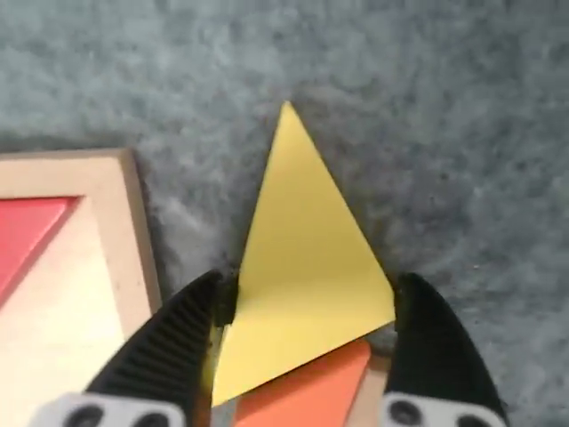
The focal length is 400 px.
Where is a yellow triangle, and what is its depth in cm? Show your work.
Pixel: (315, 289)
Edge pixels: (245, 252), (390, 288)
Apparent size = √((390 - 245)² + (288 - 252)²) = 149 px
Physical size ≈ 4.1 cm
Depth = focal length · physical size / apparent size = 400 · 4.1 / 149 = 11.0 cm
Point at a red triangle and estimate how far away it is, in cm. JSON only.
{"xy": [30, 221], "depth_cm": 10.1}
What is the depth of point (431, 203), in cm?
10.7
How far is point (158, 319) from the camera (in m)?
0.095
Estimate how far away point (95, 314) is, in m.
0.119
